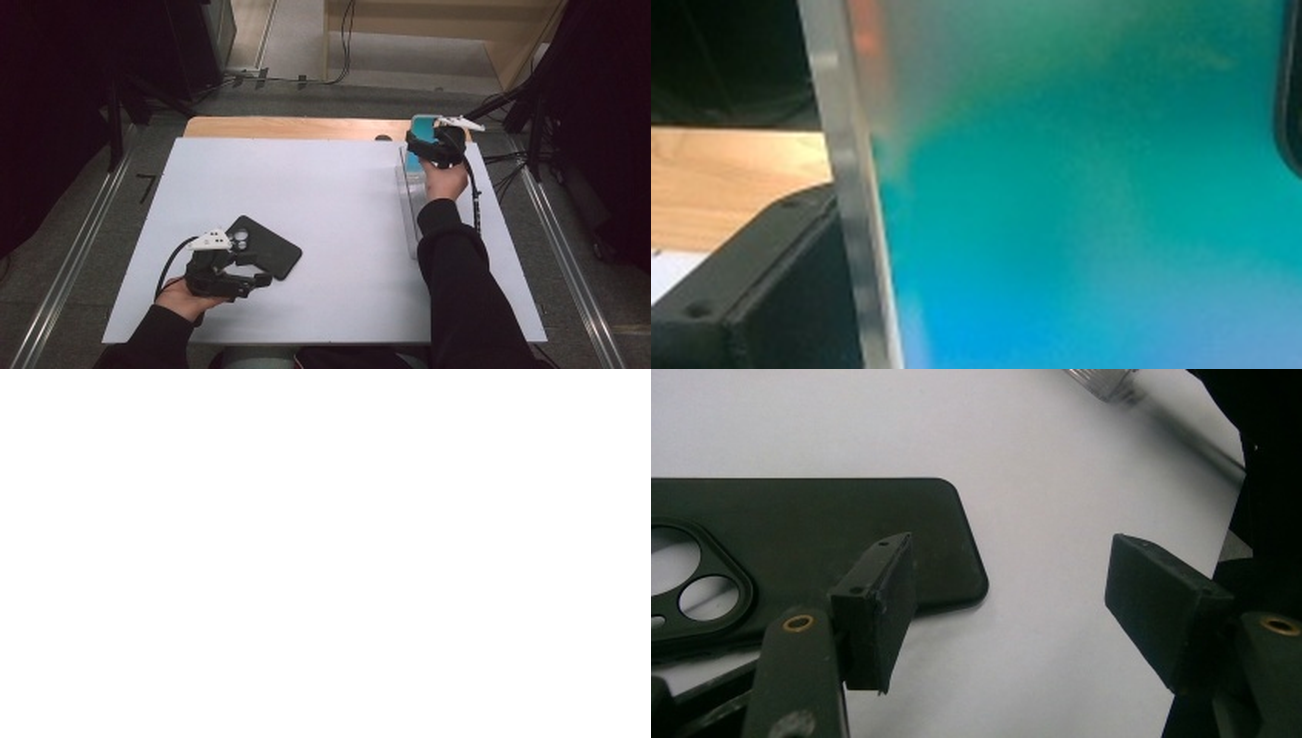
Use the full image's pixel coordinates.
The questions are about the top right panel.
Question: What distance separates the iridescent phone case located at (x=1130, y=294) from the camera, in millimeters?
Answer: 87 mm.

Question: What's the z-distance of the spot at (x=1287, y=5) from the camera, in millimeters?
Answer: 73 mm.

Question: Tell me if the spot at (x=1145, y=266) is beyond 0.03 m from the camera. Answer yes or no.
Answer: Yes.

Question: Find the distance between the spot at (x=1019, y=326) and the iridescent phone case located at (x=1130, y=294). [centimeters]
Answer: 1.6 cm.

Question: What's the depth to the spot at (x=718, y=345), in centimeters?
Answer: 7.3 cm.

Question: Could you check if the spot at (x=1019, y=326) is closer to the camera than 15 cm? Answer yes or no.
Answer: Yes.

